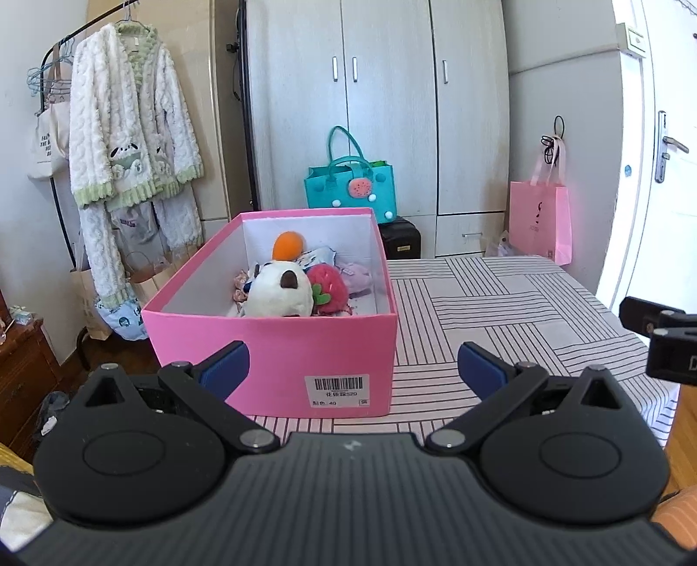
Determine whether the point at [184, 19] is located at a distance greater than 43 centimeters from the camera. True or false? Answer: true
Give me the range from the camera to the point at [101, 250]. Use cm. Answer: The point at [101, 250] sits about 78.7 centimeters away.
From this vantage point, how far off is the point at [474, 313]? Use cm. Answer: 40.9 centimeters, roughly.
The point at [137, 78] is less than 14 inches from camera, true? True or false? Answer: false
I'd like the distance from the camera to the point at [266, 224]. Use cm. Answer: It's roughly 48.3 centimeters from the lens.
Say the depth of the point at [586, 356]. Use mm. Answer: Around 301 millimeters.
